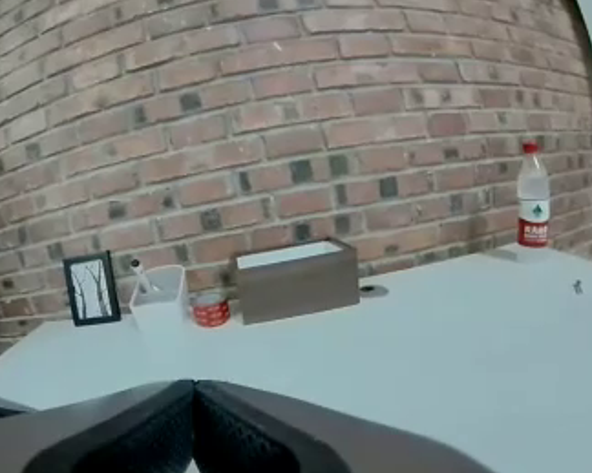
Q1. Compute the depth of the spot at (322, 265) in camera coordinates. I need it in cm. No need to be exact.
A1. Approximately 45 cm.

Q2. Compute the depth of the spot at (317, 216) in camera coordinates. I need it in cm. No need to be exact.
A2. Approximately 56 cm.

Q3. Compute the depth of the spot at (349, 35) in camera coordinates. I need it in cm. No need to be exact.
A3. Approximately 52 cm.

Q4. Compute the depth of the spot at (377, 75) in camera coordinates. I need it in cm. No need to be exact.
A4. Approximately 55 cm.

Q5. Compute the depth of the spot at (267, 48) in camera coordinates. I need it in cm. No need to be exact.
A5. Approximately 49 cm.

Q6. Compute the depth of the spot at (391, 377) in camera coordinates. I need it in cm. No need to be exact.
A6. Approximately 30 cm.

